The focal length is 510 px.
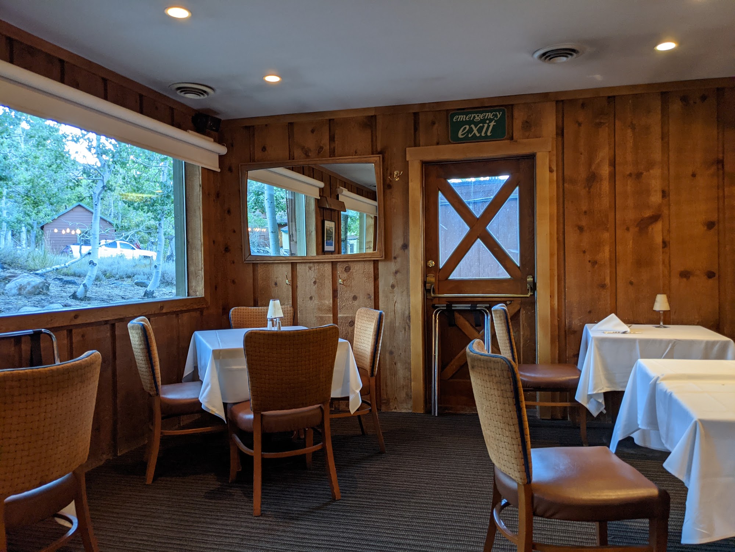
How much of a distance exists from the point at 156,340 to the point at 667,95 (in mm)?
4236

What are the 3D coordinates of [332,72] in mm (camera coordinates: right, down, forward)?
(-240, -1405, 3547)

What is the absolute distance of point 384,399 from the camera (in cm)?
438

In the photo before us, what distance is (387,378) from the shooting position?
4.37 meters

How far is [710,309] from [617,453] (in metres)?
1.40

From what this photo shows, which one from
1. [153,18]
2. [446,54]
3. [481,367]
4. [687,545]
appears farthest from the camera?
[446,54]

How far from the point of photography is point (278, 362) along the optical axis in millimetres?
2457

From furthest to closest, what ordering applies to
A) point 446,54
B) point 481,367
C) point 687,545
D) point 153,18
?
point 446,54
point 153,18
point 687,545
point 481,367

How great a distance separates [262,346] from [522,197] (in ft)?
8.78

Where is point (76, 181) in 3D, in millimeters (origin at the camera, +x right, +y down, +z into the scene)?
(-1854, -604, 3271)

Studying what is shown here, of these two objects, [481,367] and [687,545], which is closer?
[481,367]

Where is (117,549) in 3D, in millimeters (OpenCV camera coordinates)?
(-1094, 1199, 2246)

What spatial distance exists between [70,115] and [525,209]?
129 inches

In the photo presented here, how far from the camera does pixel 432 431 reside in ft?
12.5

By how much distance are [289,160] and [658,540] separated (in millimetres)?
3794

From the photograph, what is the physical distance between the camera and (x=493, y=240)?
168 inches

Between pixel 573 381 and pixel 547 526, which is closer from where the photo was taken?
pixel 547 526

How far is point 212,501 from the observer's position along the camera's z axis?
2.70 meters

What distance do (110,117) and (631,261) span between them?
385 cm

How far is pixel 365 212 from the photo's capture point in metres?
4.36

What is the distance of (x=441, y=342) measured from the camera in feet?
14.4

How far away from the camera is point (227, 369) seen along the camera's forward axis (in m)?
2.89

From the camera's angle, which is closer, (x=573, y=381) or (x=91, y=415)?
(x=91, y=415)
